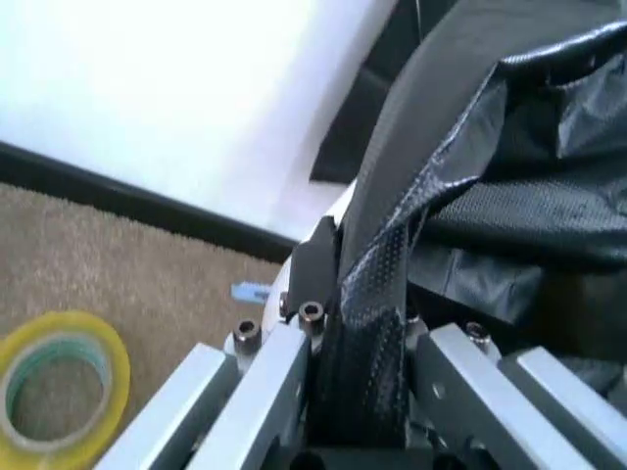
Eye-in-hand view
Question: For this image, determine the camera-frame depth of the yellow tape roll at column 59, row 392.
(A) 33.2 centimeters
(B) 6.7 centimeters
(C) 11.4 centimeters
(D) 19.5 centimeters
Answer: A

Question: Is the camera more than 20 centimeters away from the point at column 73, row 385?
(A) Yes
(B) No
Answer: A

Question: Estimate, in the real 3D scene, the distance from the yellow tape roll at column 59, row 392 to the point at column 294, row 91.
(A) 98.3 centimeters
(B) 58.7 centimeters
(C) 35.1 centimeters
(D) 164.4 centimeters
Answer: C

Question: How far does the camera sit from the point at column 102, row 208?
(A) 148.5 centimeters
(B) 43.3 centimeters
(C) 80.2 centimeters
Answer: B

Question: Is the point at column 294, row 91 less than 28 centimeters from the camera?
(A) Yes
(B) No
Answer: B

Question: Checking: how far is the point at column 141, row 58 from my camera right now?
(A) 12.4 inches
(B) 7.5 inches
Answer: A

